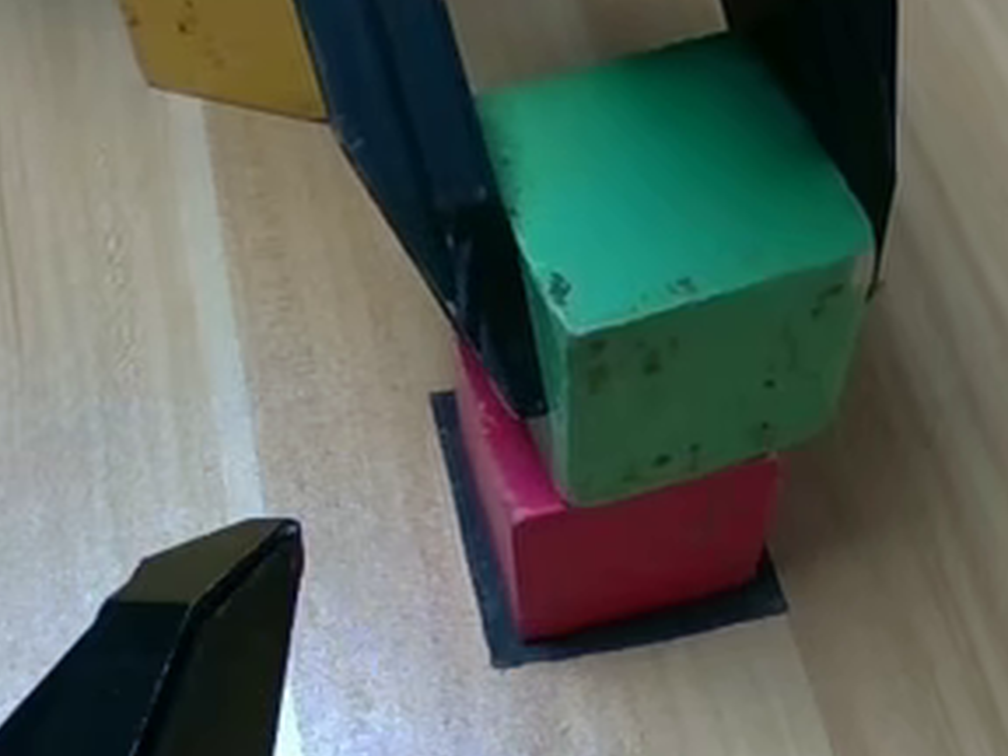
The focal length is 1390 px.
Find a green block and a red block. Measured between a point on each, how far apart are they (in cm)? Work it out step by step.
Green block: at (687, 260), depth: about 16.7 cm
Red block: at (628, 540), depth: about 20.8 cm
Gap across the image: about 3.5 cm
Depth gap = 20.8 - 16.7 = 4.1 cm
Total distance = sqrt(gap across the image^2 + depth gap^2) = sqrt(3.5^2 + 4.1^2) = 5.4 cm
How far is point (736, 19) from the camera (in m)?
0.20
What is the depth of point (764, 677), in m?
0.23
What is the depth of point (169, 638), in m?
0.10
